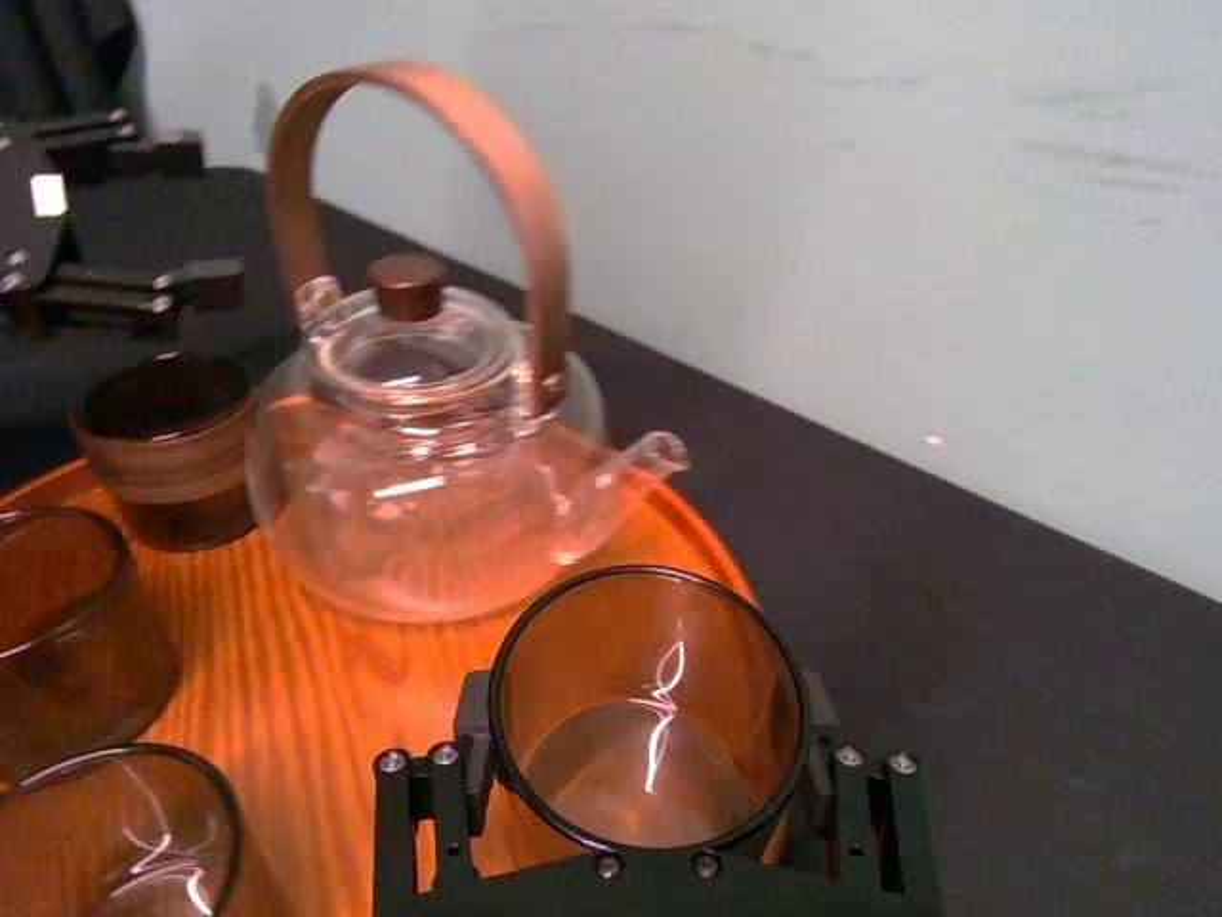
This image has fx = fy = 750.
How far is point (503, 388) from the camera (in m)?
0.267
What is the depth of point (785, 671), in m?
0.173
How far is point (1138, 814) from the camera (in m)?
0.249
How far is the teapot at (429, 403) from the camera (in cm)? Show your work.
True size ≈ 18.7 cm
Opposite edges: (280, 111), (526, 592)
Size in the image = √((526 - 280)² + (592 - 111)²) = 540 px
Distance = focal length × true size / size in the image = 750 × 18.7 / 540 = 26.0 cm
